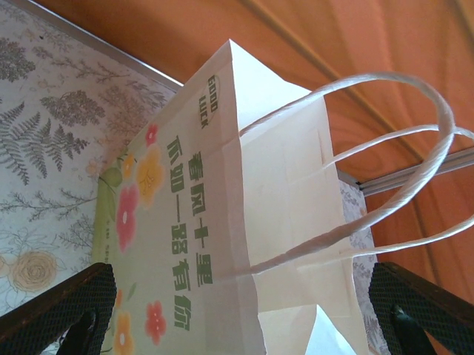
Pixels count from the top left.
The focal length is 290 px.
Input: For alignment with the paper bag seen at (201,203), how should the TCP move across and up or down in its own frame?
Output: Left 2.5 cm; down 2.4 cm
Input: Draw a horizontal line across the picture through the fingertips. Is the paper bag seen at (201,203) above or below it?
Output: Above
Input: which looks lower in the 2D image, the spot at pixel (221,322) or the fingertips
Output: The spot at pixel (221,322)
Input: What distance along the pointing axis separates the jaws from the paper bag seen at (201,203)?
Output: 8.6 cm
